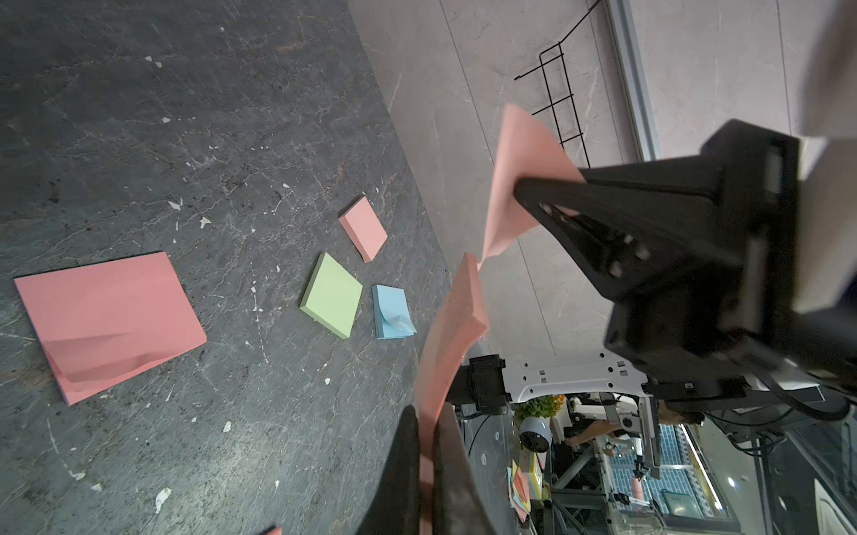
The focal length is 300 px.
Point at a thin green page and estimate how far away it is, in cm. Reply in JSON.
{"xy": [331, 298], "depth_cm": 37.4}
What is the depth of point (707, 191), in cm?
10.6
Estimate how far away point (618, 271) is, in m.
0.140
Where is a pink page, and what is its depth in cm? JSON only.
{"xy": [111, 314], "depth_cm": 20.0}
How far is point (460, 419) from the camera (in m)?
0.605
